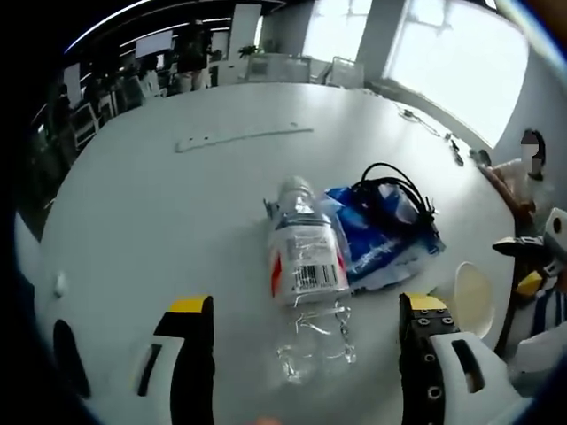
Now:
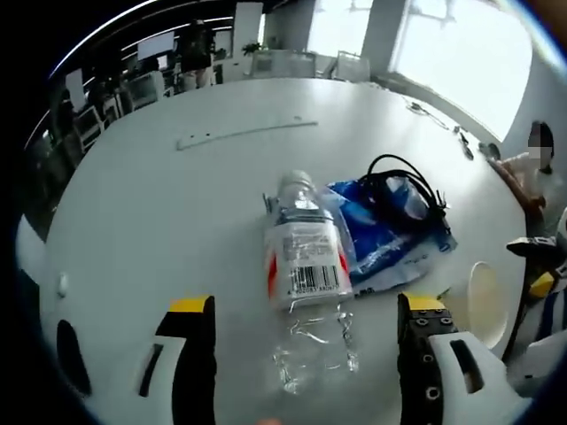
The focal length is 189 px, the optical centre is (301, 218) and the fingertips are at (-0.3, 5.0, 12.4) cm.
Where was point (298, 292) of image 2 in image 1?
[302, 288]
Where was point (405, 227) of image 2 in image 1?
[396, 230]
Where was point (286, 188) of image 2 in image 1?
[287, 193]
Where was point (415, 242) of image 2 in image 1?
[406, 244]
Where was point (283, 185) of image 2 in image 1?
[284, 191]
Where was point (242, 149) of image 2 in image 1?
[240, 154]
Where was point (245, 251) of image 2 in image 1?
[246, 253]
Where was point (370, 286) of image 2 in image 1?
[364, 285]
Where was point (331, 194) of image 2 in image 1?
[328, 199]
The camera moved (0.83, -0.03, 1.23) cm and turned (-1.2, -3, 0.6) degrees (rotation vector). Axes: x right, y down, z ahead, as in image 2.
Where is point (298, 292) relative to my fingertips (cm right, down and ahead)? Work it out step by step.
Match in image 1: (302, 288)
Lens distortion: small
Without the rotation = (302, 288) rotated by (1.2, 3, -0.6) degrees = (313, 284)
Disparity in x = 313 − 298 = 15 px
Pixels from centre = 313 − 301 = 12 px
Depth = (focal length × move right − pixels from centre × move ahead) ÷ disparity = (189 × 0.83 − 12 × 1.23) ÷ 15 = (156.87 − 14.76) ÷ 15 = 142.11 ÷ 15 = 9.5 cm
Right of the camera ≈ -0.1 cm
Down from the camera ≈ 3.9 cm
From the fingertips = (right, down, depth) − fingertips = (-0.1, 3.9, 9.5) − (-0.3, 5.0, 12.4) = (0.2, -1.1, -2.9) cm
Between the fingers? maybe
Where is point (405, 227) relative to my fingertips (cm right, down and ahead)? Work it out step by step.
Match in image 1: (396, 230)
Lens distortion: too large to triangulate
Depth ≈ 17.6 cm
Right of the camera ≈ 10.9 cm
Down from the camera ≈ 0.9 cm
From the fingertips = (right, down, depth) − fingertips = (10.9, 0.9, 17.6) − (-0.3, 5.0, 12.4) = (11.2, -4.1, 5.2) cm
Between the fingers? no
